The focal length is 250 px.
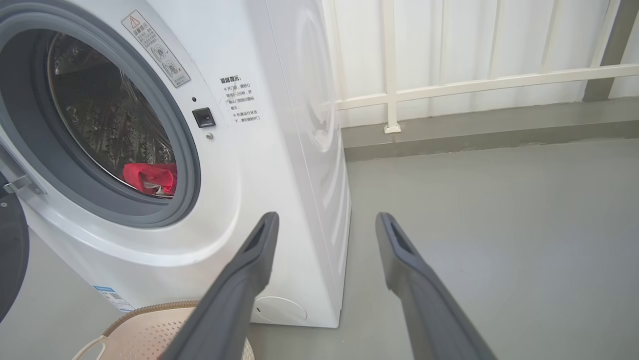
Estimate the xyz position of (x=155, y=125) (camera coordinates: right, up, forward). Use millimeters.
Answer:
(-390, 124, 577)

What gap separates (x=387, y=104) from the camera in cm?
93.1

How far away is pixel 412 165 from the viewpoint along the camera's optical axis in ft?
2.920

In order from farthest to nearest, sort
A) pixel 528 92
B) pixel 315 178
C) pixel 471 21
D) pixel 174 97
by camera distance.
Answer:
pixel 528 92
pixel 471 21
pixel 315 178
pixel 174 97

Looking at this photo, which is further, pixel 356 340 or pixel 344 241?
pixel 344 241

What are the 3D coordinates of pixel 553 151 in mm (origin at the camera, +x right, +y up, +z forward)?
(779, 85, 782)

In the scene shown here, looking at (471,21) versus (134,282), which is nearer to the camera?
(134,282)

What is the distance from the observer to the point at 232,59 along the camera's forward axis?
0.715ft

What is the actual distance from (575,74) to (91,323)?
1.644 metres

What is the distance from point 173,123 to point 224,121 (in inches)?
2.97

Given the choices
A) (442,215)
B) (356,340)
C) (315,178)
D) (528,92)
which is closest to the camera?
(315,178)

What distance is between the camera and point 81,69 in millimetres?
419

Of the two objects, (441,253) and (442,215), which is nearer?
(441,253)

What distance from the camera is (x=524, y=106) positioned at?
3.120 ft

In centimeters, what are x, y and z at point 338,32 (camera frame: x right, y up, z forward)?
(7.1, 50.4, 84.3)

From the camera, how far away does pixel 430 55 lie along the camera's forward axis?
0.863 meters

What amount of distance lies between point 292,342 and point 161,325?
252 millimetres

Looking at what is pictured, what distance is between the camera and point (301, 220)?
0.307 metres

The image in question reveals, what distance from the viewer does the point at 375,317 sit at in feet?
1.532

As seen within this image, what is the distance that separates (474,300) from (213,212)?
492 mm

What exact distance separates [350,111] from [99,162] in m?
0.816

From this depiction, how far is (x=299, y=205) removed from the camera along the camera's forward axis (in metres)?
0.296

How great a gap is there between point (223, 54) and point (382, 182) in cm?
70.4
